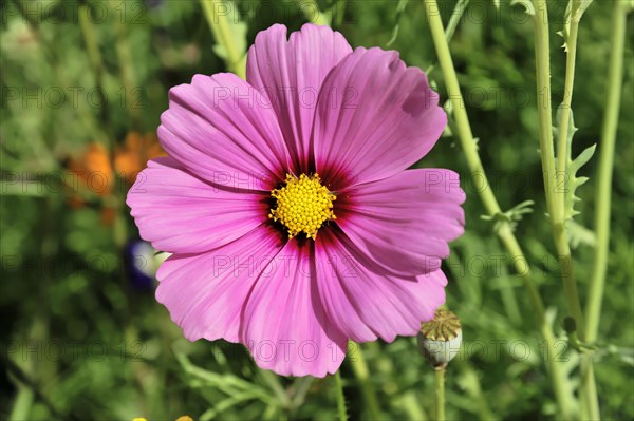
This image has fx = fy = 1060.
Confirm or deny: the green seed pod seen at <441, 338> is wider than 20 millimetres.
no

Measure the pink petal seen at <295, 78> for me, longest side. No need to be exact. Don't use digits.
thirty-two millimetres

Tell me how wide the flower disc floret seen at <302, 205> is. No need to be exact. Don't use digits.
fifteen millimetres

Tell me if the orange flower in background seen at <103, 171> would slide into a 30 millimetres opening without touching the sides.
no

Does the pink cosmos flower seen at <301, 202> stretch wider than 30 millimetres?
yes

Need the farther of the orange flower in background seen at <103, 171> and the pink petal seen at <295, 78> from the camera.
the orange flower in background

